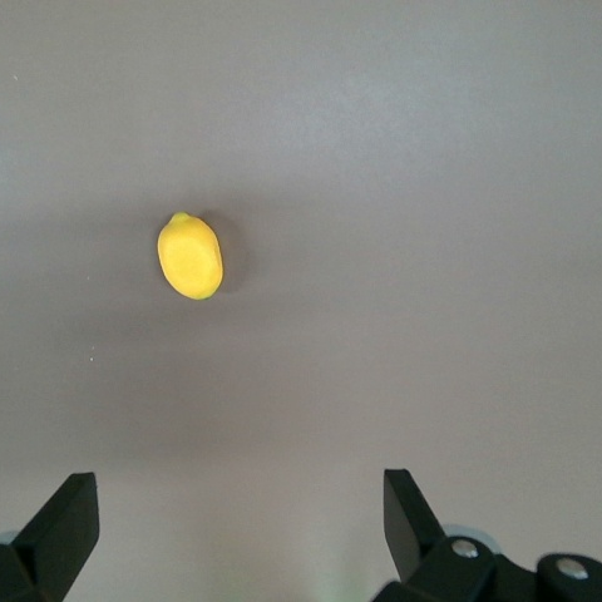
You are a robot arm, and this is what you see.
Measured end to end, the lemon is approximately 9.1 centimeters.
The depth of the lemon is 47.8 centimeters.
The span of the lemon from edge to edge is 6.2 centimeters.
